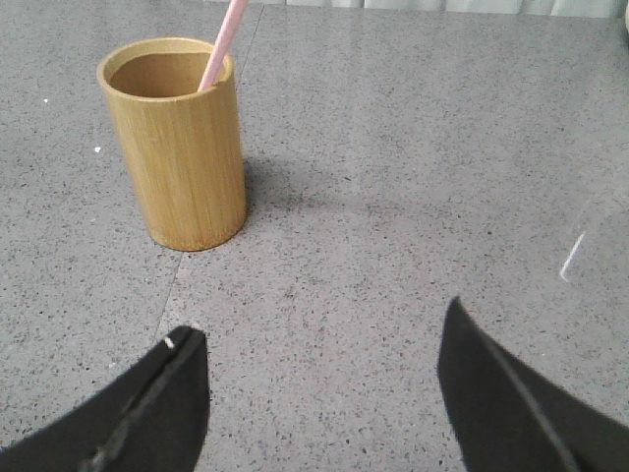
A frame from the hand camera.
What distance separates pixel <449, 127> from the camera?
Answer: 49.0 cm
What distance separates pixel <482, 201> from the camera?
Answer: 41.4 cm
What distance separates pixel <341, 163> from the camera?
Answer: 44.8 cm
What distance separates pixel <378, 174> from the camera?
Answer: 43.7 cm
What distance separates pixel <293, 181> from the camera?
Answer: 42.9 cm
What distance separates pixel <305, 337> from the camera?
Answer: 32.1 cm
